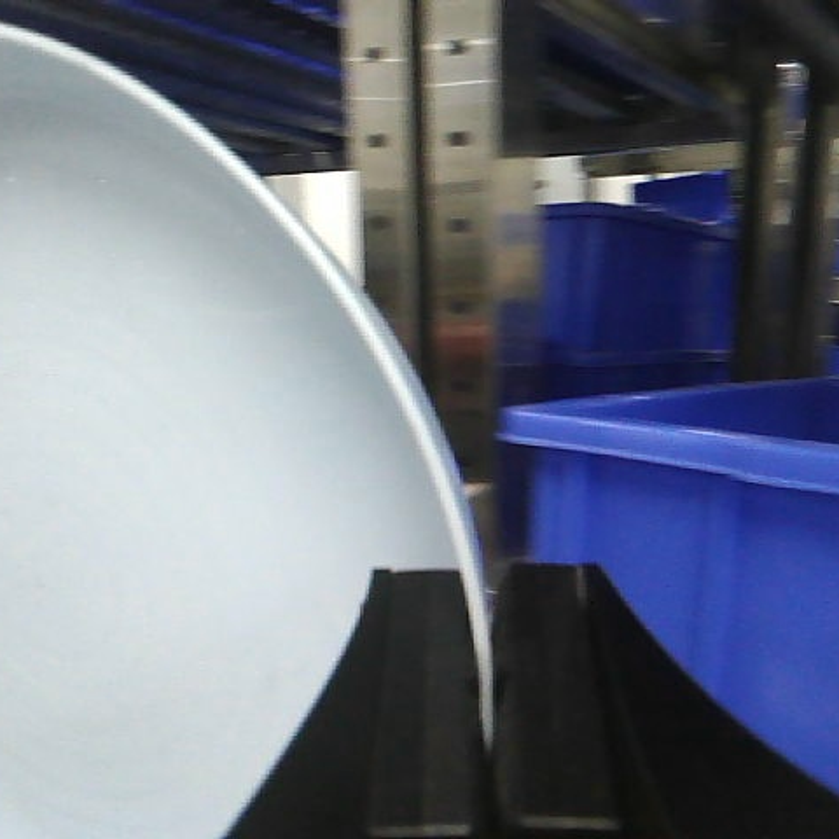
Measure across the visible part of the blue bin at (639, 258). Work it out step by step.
True span ≈ 16.3 cm
Edge pixels: (639, 208), (639, 352)
Apparent span = 352 − 208 = 144 px
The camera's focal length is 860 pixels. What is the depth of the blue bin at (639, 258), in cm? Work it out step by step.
Depth = focal length × true span ÷ apparent span = 860 × 16.3 ÷ 144 = 97.3 cm
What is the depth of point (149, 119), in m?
0.111
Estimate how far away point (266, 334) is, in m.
0.134
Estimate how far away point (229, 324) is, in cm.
13.6
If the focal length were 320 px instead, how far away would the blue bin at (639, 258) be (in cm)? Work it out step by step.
Depth = focal length × true span ÷ apparent span = 320 × 16.3 ÷ 144 = 36.2 cm
